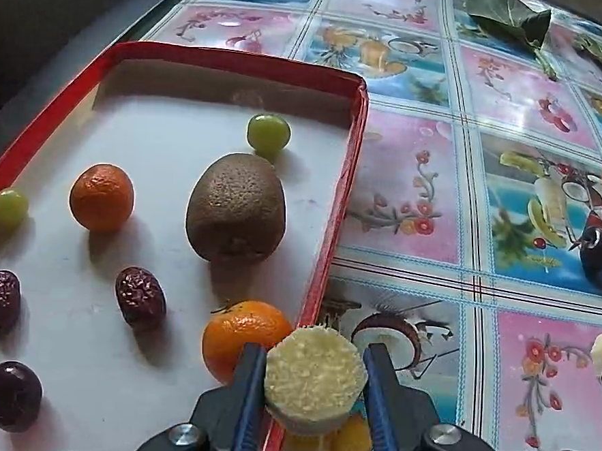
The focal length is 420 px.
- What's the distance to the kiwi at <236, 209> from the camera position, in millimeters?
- The camera is separated from the kiwi at <236, 209> by 177 millimeters.
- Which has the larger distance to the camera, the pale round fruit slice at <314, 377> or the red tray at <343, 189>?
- Comparing how far the pale round fruit slice at <314, 377> and the red tray at <343, 189> are from the camera, the farther is the red tray.
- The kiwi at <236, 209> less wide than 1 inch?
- nope
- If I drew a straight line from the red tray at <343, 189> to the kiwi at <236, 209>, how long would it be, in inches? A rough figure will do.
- The red tray at <343, 189> and the kiwi at <236, 209> sit about 2 inches from each other.
